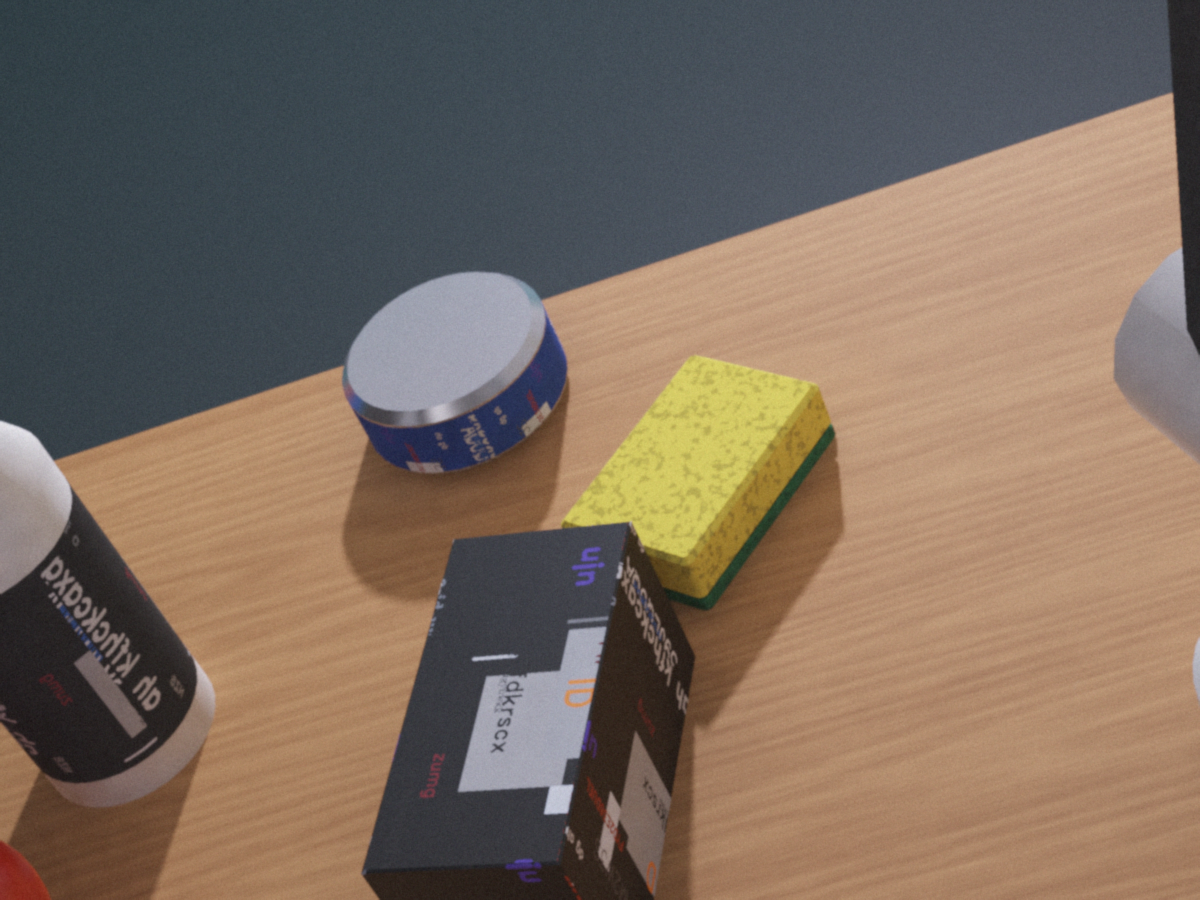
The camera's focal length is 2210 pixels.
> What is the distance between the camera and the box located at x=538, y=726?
approx. 0.654 m
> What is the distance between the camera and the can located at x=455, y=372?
approx. 0.841 m
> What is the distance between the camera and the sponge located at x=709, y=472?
approx. 0.769 m
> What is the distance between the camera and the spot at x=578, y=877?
approx. 0.628 m
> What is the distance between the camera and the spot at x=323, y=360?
approx. 2.192 m
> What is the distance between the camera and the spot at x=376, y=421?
approx. 0.843 m
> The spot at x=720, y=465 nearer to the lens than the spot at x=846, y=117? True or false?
true
